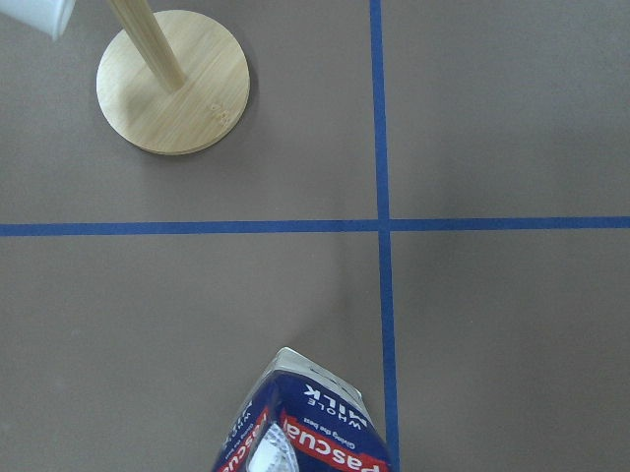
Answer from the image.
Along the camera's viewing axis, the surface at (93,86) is 39.1 cm out.
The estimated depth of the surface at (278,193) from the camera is 38.3 cm.
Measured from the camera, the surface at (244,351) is 36.6 cm away.
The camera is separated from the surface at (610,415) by 36.5 cm.
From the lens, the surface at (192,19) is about 38.7 cm away.
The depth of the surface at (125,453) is 35.4 cm.
